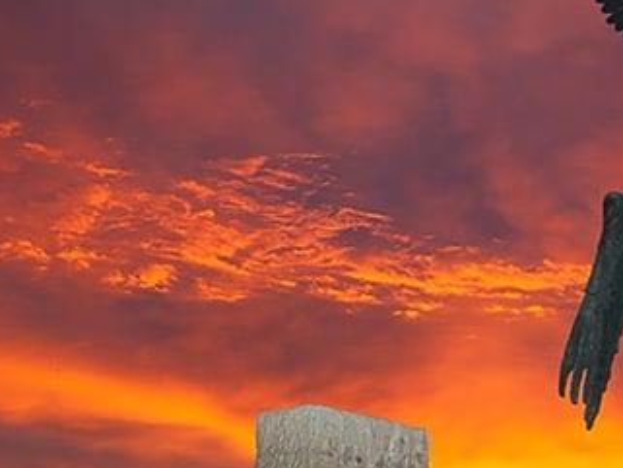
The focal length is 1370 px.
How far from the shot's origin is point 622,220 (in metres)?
9.16

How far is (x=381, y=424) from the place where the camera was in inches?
364

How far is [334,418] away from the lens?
9176 mm

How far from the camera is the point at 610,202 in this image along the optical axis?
9202 mm

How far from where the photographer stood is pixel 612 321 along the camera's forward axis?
9162 millimetres

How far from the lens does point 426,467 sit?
932cm

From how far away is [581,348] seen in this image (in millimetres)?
9130

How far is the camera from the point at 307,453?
916 centimetres
